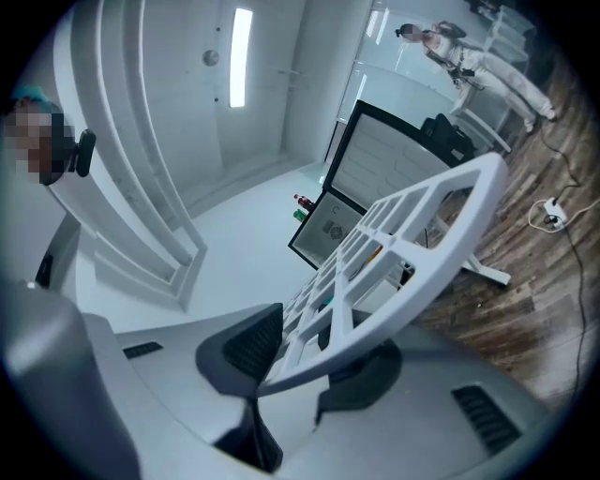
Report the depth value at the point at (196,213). Close to 1.644 meters.
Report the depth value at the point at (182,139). Close to 1.260 meters.
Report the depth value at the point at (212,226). Close to 1.546 meters.
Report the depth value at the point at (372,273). Close to 0.061 meters.
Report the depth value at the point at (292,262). Close to 1.437 meters.
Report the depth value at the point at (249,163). Close to 2.442 meters.
